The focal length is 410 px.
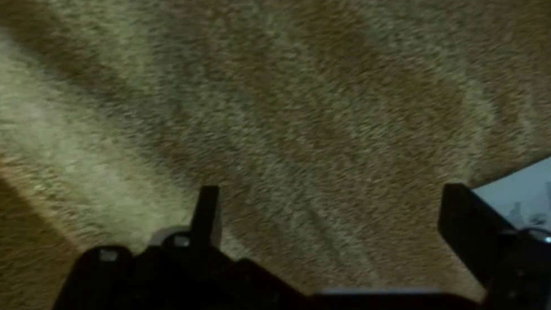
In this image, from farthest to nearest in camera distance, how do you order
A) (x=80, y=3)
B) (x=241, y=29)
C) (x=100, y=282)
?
1. (x=241, y=29)
2. (x=80, y=3)
3. (x=100, y=282)

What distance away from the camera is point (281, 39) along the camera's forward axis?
0.18 meters

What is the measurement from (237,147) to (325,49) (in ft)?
0.19

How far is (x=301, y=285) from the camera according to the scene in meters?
0.23

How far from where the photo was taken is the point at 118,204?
0.17 metres

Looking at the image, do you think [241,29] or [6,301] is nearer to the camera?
[241,29]

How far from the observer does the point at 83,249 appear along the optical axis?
0.535 feet

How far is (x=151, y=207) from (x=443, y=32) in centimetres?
15.0

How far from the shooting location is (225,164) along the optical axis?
0.19 m

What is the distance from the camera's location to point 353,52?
182mm

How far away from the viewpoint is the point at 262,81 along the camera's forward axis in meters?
0.18

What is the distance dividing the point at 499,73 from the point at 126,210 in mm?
178

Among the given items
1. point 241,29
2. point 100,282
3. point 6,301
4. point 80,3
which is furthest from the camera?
point 6,301

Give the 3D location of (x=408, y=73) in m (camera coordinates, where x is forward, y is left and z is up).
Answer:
(0.188, -0.060, 0.037)

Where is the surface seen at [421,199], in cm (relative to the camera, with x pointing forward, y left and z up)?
(21.5, -7.4, -2.3)

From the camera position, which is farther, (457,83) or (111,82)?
(457,83)

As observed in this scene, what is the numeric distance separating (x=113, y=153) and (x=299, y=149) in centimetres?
8.4

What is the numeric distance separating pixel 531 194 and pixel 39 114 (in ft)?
0.77

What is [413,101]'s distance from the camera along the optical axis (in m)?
0.20

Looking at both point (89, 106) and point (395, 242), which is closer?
point (89, 106)

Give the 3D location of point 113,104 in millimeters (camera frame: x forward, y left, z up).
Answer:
(171, 69, 21)

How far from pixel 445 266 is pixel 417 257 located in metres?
0.02

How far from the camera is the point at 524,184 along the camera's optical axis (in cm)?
21.8
